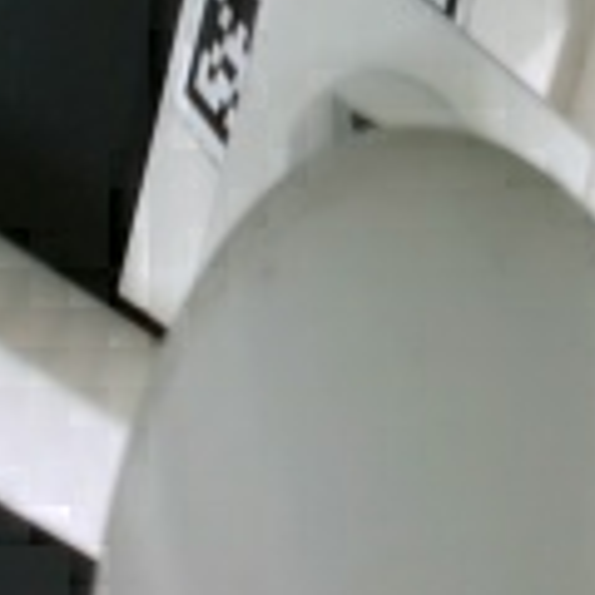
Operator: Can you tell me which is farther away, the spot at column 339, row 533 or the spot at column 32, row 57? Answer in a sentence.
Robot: The spot at column 32, row 57 is more distant.
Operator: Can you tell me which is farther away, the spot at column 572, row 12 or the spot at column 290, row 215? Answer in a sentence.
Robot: The spot at column 572, row 12 is more distant.
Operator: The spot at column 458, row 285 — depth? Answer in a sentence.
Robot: I'd say 2.6 inches.
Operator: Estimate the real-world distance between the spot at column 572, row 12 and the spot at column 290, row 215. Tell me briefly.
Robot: Straight line: 5.0 inches.
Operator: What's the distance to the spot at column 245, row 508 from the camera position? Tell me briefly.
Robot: Close to 2.6 inches.
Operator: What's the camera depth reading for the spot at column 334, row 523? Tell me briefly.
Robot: 2.6 inches from the camera.
